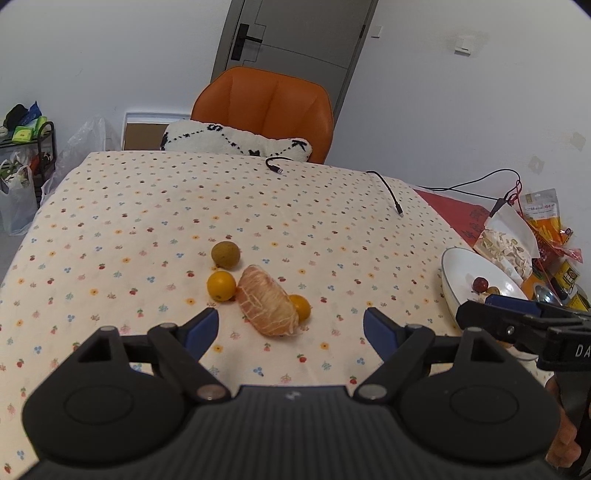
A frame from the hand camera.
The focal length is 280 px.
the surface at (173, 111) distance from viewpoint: 138.9cm.
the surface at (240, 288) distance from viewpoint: 22.8cm.
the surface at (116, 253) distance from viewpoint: 23.1cm.
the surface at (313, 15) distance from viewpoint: 122.7cm.
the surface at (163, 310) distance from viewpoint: 20.3cm.
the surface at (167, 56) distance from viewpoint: 115.4cm.
